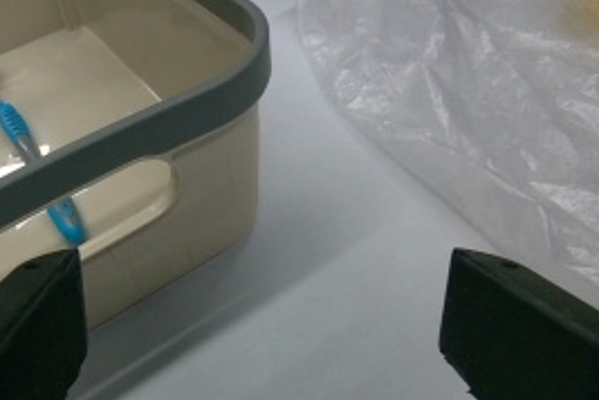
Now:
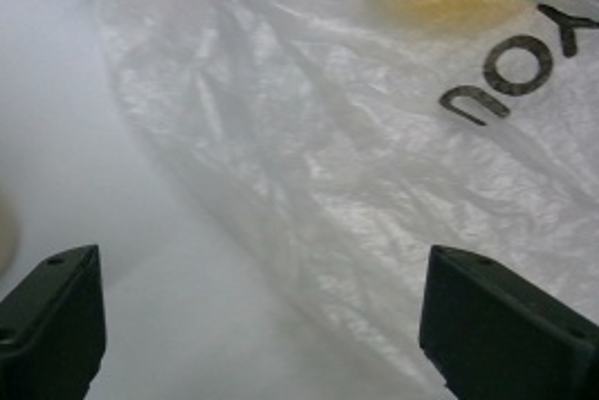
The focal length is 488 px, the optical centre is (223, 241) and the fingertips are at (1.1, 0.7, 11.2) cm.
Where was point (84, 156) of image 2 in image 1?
[307, 142]
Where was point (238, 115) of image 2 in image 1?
[458, 111]
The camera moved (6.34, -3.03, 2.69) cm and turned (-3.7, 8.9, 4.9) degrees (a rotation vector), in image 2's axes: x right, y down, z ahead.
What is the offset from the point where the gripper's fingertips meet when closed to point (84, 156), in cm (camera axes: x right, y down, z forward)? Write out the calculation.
In image 1: (307, 142)
Lens distortion: small
Corrected for the turn = (307, 142) rotated by (3.7, -8.9, -4.9) degrees = (221, 107)
Disparity in x = 221 - 84 = 137 px
Pixels from centre = 221 - 223 = -2 px
Depth = (focal length * move right - pixels from centre * move ahead) / disparity = (488 * 6.34 - (-2) * 2.69) / 137 = (3093.92 - (-5.38)) / 137 = 3099.3 / 137 = 22.6 cm
Right of the camera = (x - centre x) * depth / focal length = (84 - 223) * 22.6 / 488 = -6.4 cm
Down from the camera = (y - centre y) * depth / focal length = (156 - 241) * 22.6 / 488 = -3.9 cm
Offset = (right, down, depth) - fingertips = (-6.4, -3.9, 22.6) - (1.1, 0.7, 11.2) = (-7.5, -4.6, 11.4) cm
Between the fingers? no
